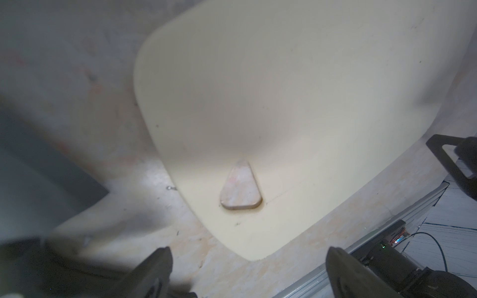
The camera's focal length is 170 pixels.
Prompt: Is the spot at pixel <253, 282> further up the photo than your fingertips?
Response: No.

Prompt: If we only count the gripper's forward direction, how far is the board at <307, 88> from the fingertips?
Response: The board at <307, 88> is 3.9 cm ahead.

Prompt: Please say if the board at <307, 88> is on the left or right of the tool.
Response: Right, no doubt.

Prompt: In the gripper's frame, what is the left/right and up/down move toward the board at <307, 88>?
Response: It's 3.6 cm to the right and 7.7 cm up in the gripper's frame.

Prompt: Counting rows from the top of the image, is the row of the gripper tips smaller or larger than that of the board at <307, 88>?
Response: The row number is larger for the gripper tips.

